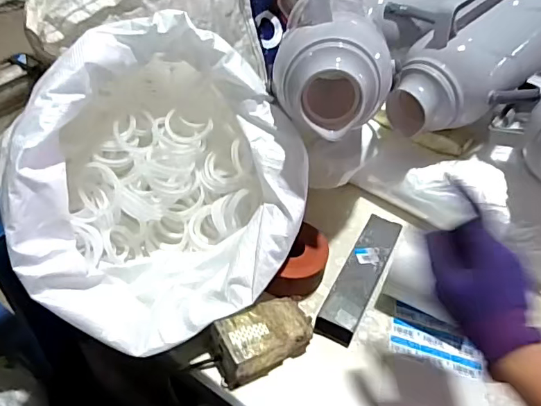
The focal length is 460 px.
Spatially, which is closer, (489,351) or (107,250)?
(489,351)

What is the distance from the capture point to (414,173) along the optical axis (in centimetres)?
69.8

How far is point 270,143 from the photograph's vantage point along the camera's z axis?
0.571 m

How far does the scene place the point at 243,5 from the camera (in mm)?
816

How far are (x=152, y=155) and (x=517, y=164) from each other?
1.680ft

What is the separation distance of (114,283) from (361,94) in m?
0.358

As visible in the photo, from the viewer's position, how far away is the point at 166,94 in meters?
0.678

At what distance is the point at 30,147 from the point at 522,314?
19.30 inches

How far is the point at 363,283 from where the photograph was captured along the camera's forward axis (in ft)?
1.954

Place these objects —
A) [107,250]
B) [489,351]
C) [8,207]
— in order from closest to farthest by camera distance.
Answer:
[489,351] → [8,207] → [107,250]

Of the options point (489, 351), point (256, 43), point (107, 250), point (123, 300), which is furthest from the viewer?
point (256, 43)

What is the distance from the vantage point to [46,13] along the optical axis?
0.605 meters

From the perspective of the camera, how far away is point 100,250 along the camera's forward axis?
56.8 centimetres

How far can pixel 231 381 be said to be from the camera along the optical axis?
51.0 cm

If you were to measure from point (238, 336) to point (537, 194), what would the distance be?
1.461 ft

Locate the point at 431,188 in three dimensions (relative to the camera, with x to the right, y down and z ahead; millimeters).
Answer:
(232, -21, 680)

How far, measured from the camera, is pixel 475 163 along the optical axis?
69.1cm

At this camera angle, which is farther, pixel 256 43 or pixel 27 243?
pixel 256 43

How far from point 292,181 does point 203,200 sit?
15.3 cm

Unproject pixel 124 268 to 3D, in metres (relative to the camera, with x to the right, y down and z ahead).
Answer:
(-0.181, 0.082, 0.571)

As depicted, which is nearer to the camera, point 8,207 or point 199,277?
point 8,207

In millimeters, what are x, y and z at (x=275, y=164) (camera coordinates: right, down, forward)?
(6, -47, 566)

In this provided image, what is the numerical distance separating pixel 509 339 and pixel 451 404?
6.44 inches
